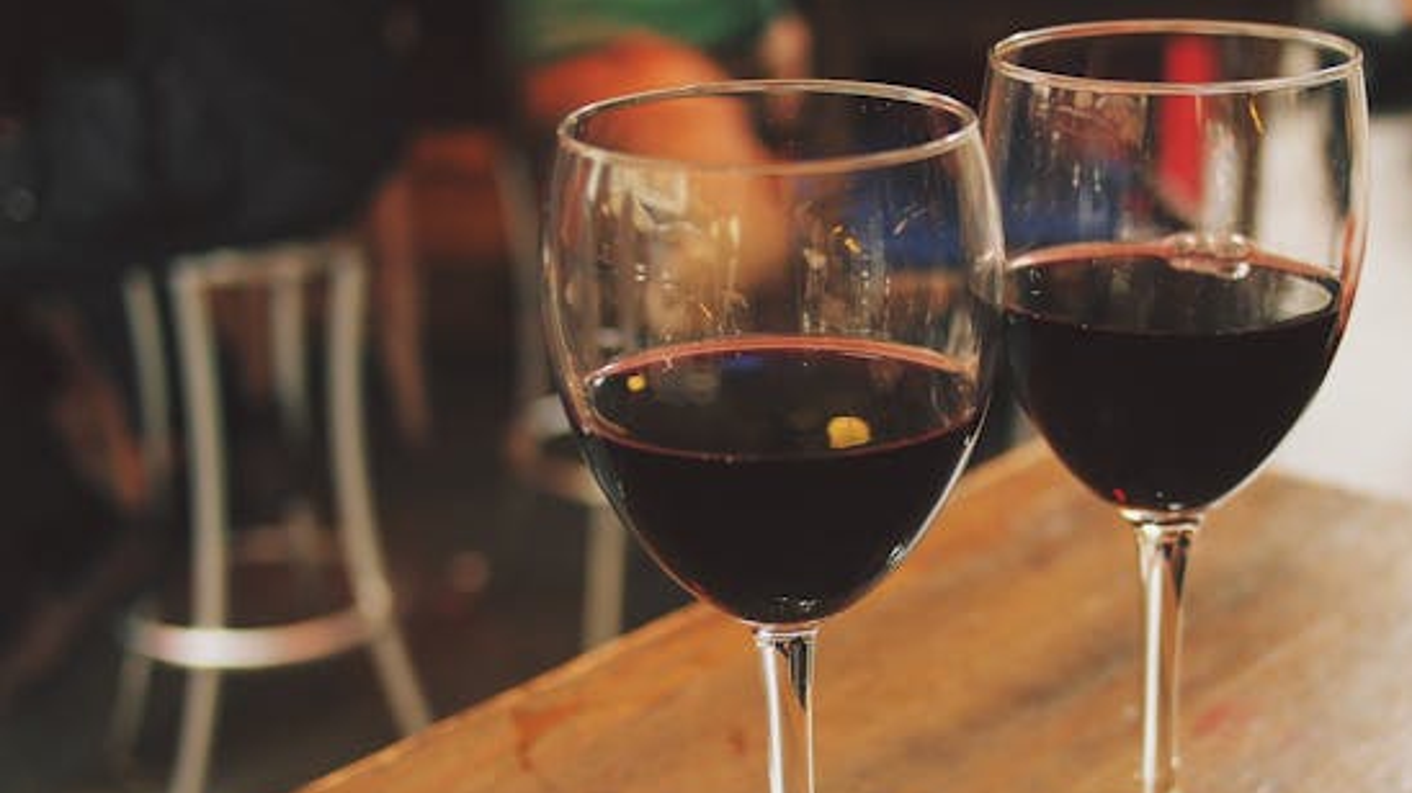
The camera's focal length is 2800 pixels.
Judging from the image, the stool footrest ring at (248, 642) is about 33 centimeters long.
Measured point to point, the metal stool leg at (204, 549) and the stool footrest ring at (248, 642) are 26 centimeters apart.
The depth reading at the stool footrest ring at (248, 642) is 382 centimeters.
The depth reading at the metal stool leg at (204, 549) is 360 centimeters.
